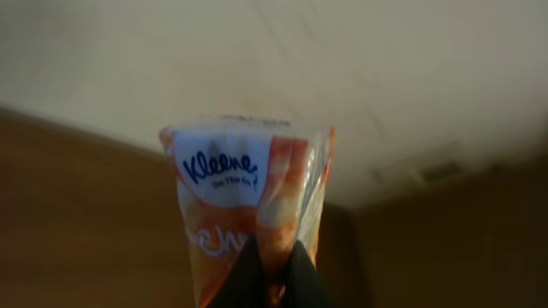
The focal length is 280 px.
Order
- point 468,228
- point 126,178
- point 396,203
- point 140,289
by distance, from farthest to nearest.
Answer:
point 396,203 → point 468,228 → point 126,178 → point 140,289

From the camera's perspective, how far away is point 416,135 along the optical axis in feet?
1.217

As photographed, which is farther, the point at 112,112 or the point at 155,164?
the point at 155,164

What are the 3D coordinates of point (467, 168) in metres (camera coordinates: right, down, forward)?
(0.366, 0.028, 0.515)

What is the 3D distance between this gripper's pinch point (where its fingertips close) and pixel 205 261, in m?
0.025

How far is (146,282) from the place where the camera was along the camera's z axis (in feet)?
0.764

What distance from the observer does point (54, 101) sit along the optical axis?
0.680 feet

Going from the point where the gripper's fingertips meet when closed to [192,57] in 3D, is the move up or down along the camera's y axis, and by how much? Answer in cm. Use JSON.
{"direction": "up", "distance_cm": 10.1}

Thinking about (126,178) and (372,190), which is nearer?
(126,178)

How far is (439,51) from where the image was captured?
0.229m

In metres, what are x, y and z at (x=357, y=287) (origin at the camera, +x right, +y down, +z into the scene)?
(0.179, 0.279, 0.574)

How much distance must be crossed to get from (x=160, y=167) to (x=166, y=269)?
0.330ft

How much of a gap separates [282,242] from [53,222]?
196 millimetres

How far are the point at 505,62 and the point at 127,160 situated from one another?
366mm

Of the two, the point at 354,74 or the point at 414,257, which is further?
the point at 414,257

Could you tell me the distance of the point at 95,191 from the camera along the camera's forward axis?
8.94 inches

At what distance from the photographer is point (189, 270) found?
10.66 inches

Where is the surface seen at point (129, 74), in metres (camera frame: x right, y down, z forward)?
(-0.101, -0.056, 0.196)

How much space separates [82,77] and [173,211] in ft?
0.485

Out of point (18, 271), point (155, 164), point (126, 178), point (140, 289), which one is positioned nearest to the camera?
point (18, 271)

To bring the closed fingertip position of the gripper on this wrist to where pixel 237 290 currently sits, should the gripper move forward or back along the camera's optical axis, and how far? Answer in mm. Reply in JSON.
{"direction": "back", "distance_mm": 33}

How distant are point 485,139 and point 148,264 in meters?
0.482

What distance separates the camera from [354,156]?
0.404 meters

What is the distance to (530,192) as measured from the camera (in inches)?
19.48

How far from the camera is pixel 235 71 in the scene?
0.691 ft

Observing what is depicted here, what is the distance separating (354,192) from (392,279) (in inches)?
8.35

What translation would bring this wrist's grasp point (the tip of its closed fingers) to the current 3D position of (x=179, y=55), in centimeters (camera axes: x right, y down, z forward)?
(-6.3, -10.1, 9.4)
